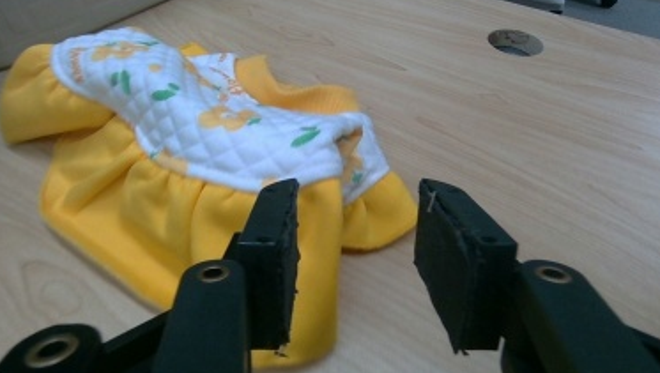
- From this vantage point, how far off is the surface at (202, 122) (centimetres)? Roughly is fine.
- ~18 centimetres
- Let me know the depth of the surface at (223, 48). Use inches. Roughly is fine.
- ~13 inches
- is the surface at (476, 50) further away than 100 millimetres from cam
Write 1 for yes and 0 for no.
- 1
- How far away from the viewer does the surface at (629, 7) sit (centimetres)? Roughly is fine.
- ~163 centimetres
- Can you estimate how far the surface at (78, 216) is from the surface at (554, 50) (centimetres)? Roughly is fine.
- ~40 centimetres
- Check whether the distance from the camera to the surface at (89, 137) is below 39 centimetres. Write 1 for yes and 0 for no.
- 1
